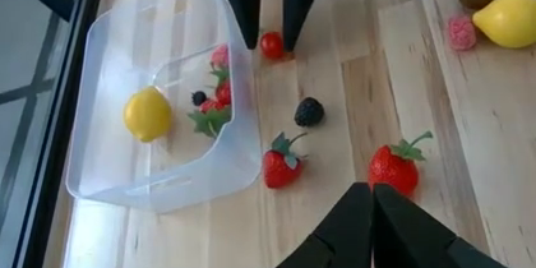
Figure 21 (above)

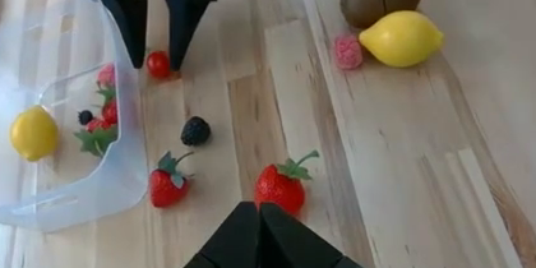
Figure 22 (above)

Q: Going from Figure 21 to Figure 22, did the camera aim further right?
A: yes
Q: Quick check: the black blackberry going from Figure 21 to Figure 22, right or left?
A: left
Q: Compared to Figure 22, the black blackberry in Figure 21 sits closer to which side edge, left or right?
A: right
